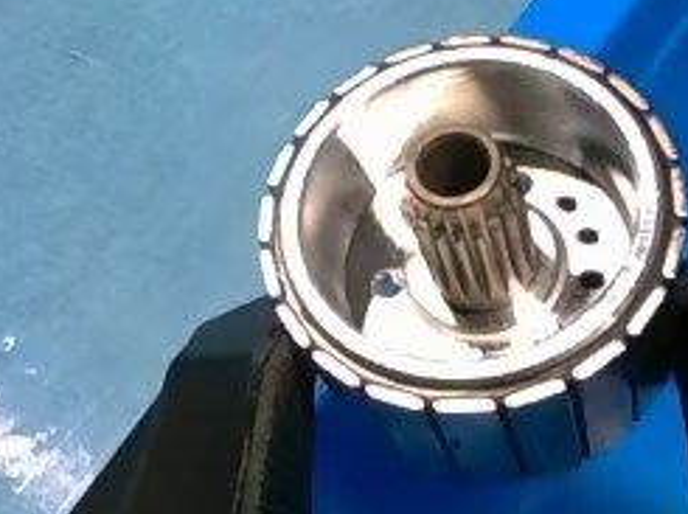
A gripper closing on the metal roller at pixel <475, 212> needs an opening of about 3.6 centimetres.
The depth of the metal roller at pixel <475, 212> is 9.2 centimetres.
